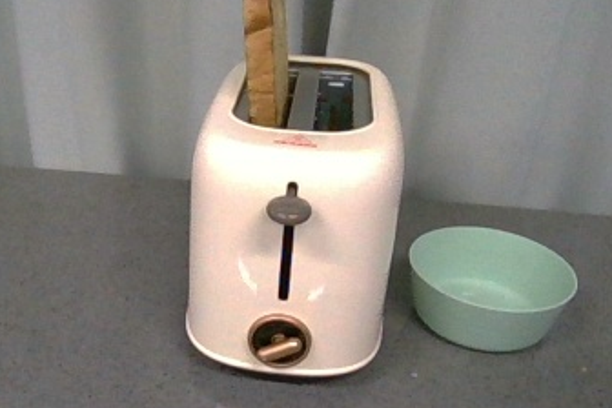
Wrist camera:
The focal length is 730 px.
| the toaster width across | 12 cm |
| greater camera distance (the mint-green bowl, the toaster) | the mint-green bowl |
